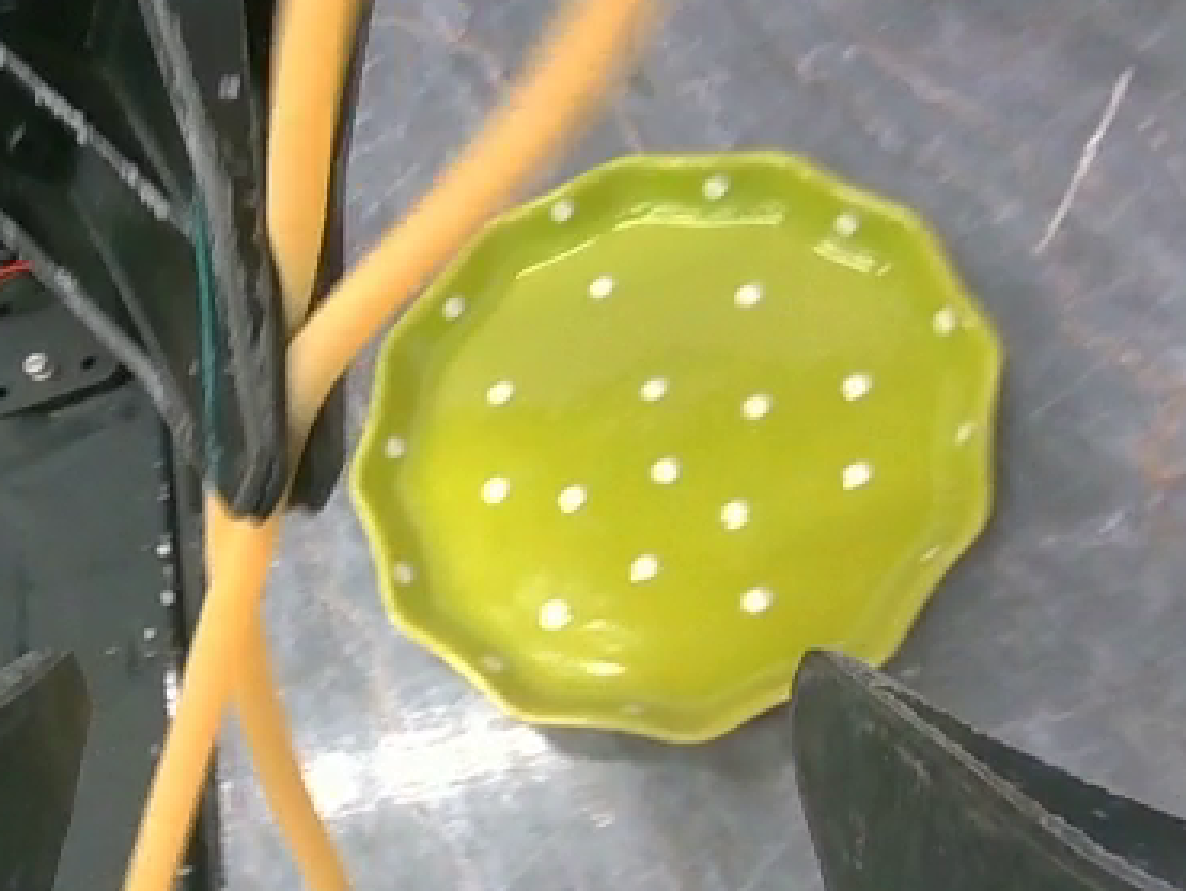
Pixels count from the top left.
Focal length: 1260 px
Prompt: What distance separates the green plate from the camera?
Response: Approximately 38.9 centimetres.

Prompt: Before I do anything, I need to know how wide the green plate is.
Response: About 18.9 centimetres.

